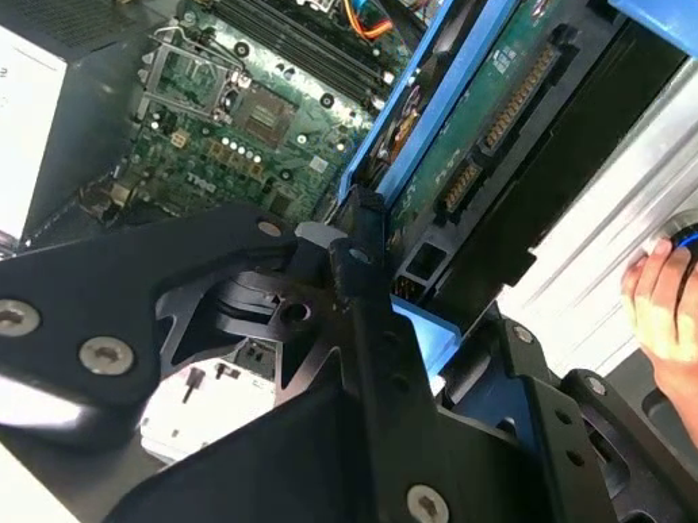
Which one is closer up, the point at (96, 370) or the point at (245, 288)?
point at (96, 370)
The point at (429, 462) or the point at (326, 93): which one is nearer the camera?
point at (429, 462)
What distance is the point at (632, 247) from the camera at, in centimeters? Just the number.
49.8
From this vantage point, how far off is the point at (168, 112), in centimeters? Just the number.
44.7
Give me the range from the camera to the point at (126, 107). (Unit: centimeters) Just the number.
43.4
